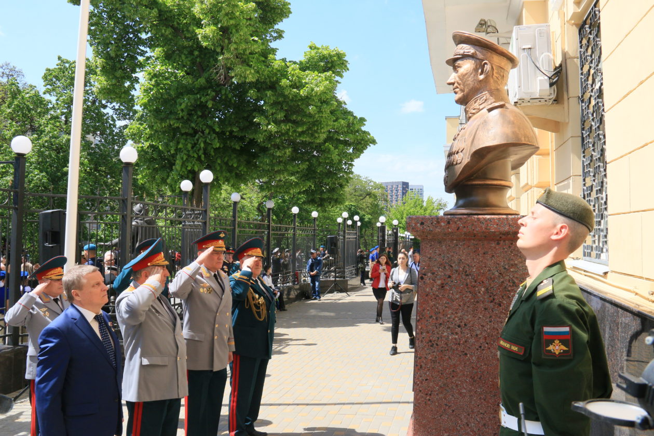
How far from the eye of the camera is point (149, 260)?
3.71 m

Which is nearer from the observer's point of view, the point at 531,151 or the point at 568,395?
the point at 568,395

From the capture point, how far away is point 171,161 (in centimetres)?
1489

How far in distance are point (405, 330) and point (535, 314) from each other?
9.79 meters

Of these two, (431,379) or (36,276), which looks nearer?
(431,379)

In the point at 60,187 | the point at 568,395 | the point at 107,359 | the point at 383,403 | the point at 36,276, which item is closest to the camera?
the point at 568,395

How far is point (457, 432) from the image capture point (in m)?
3.04

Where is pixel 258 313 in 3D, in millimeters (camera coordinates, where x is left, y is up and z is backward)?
(650, -901, -4906)

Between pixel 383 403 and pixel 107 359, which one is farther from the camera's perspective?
pixel 383 403

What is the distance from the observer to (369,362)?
26.9 ft

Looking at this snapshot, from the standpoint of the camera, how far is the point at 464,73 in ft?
11.4

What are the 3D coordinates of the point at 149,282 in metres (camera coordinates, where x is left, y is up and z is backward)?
(1.20, -0.44, -3.51)

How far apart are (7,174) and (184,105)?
13.7 m

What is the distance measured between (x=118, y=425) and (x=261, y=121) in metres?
11.2

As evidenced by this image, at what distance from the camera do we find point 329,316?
1361 cm

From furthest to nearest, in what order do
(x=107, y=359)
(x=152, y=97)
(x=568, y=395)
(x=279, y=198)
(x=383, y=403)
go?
(x=279, y=198) > (x=152, y=97) > (x=383, y=403) > (x=107, y=359) > (x=568, y=395)

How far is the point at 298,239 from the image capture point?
56.6ft

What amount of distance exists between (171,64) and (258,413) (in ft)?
38.7

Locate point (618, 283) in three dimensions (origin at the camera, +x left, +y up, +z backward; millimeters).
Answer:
(-2181, -487, -3877)

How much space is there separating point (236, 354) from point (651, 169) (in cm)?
358

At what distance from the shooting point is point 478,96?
11.3ft

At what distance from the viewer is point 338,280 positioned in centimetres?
1995

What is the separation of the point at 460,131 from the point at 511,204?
321 inches
